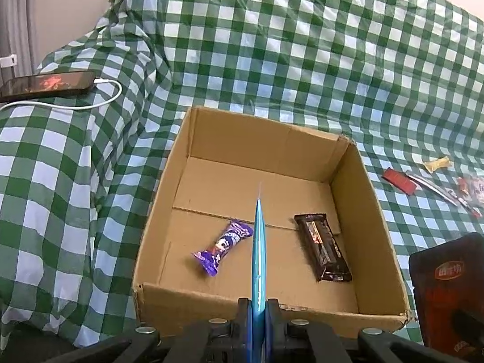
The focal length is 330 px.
what is distance of the phone @ column 45, row 85 to the camera
Use cm. Round it. Tell me briefly.
The phone @ column 45, row 85 sits about 39 cm away.

Please report the distance between the lens and the dark brown bar @ column 324, row 246. Use cm. Round it. Tell me briefly.
47 cm.

Tell which is farther away: the open cardboard box @ column 371, row 213 or the flat red packet @ column 452, row 284. Tell me briefly.
The open cardboard box lies farther out.

How far from the flat red packet @ column 452, row 284 is the open cardboard box @ column 371, row 213, in cm? Round it. Tell me briefly.
My estimate is 26 cm.

Is the dark brown bar @ column 324, row 246 more than 3 cm in width? Return a boolean.
True

In this picture, how far from the camera is the purple snack @ column 224, row 246, in cm? Round it. Tell me briefly.
That's 42 cm.

